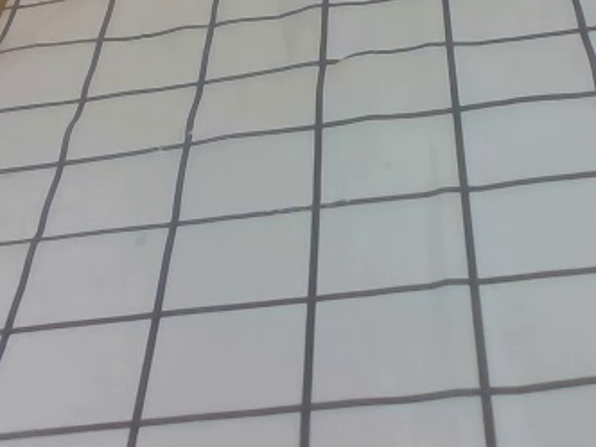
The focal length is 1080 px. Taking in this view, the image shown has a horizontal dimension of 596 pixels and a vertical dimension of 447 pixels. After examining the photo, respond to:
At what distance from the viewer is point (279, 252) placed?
1.093ft

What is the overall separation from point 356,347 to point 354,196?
6.1cm

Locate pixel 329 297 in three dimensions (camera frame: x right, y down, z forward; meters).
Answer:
(0.009, 0.021, 0.316)

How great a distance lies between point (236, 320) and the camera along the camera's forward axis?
317 mm

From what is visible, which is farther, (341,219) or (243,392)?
(341,219)

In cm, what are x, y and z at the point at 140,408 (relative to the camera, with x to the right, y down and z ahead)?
(-4.3, 5.1, 30.1)

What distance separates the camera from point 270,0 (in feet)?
1.44

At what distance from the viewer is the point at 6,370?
322mm

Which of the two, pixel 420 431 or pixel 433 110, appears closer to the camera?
pixel 420 431

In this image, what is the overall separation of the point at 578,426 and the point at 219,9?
0.24m

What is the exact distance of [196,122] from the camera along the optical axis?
390 mm

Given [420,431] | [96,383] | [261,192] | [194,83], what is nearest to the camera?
[420,431]

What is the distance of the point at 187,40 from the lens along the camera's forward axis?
43.1cm

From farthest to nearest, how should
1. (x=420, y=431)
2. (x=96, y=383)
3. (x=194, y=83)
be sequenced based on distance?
(x=194, y=83), (x=96, y=383), (x=420, y=431)

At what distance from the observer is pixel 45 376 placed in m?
0.32

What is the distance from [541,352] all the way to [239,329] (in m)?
0.09

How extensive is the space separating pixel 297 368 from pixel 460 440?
0.167ft

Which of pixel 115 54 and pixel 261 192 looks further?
pixel 115 54

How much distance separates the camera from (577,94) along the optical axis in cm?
36.0

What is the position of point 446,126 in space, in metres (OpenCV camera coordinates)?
(0.049, -0.032, 0.360)

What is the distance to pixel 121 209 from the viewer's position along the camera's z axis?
363mm

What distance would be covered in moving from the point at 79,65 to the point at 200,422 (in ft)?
0.63

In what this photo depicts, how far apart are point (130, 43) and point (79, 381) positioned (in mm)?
172
